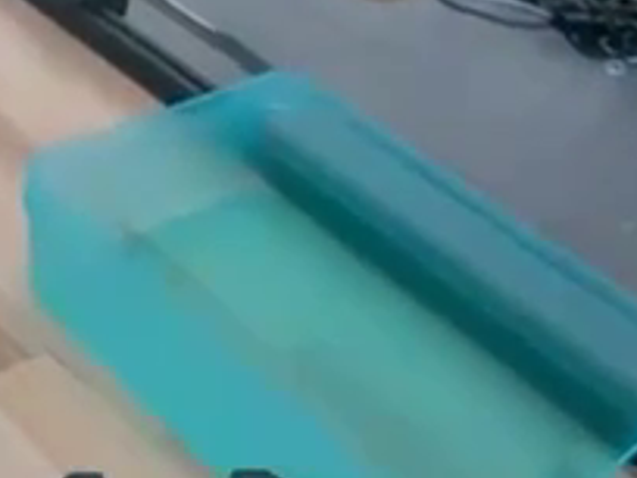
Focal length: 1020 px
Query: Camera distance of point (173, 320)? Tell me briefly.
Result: Maybe 39.6 cm.
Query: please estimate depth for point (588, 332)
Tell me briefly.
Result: Close to 49.1 cm.
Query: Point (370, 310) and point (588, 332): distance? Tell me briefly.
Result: Straight line: 9.9 cm.
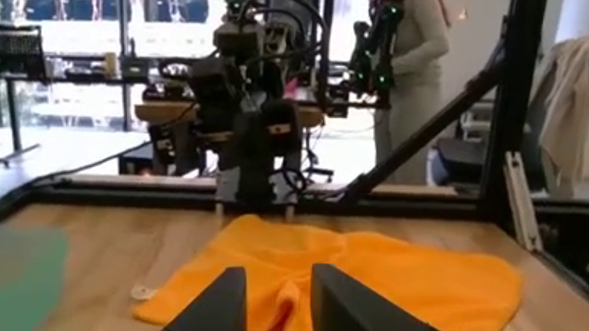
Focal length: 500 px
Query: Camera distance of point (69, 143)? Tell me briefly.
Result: Maybe 385.5 cm.
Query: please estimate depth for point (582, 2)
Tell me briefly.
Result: Close to 381.6 cm.
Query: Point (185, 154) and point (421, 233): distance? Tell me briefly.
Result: Straight line: 35.5 cm.
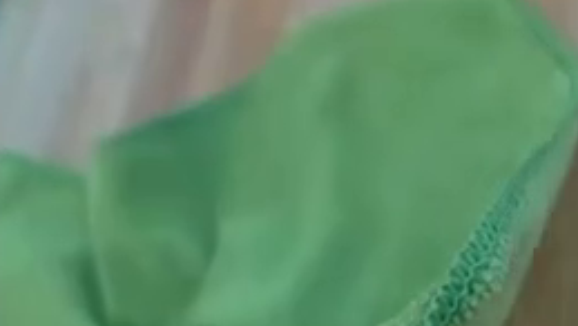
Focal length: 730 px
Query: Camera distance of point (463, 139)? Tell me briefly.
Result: Maybe 24.1 cm.
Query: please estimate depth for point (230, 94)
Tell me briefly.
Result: Close to 30.5 cm.
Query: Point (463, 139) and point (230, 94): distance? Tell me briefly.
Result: Straight line: 10.5 cm.
